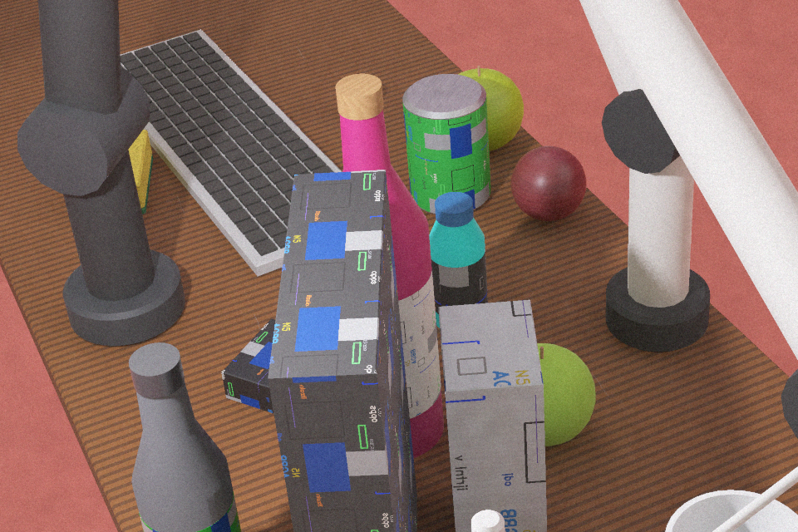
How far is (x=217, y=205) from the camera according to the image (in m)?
1.40

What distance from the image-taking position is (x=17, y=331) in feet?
7.62

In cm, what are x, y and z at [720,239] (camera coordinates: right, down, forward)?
(49.9, -4.1, 237.3)

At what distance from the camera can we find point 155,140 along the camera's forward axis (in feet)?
4.92

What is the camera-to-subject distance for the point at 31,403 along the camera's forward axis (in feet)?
7.17

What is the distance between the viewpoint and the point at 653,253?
1172 mm

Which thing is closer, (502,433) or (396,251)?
(502,433)

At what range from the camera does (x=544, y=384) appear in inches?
43.09

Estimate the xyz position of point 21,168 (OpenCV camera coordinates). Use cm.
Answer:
(-37.2, -9.6, 150.4)

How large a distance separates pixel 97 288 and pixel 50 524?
0.82 metres

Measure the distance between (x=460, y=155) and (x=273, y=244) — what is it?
0.18 metres

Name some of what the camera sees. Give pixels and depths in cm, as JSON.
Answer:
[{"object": "can", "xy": [446, 139], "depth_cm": 132.9}, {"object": "ball", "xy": [549, 183], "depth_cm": 132.1}]

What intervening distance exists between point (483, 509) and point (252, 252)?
41.9 centimetres

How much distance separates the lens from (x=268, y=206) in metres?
1.39

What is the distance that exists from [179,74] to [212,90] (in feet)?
0.17

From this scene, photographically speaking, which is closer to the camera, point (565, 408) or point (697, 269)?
point (565, 408)

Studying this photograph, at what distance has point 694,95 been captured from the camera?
0.94 m

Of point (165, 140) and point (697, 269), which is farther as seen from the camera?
point (697, 269)
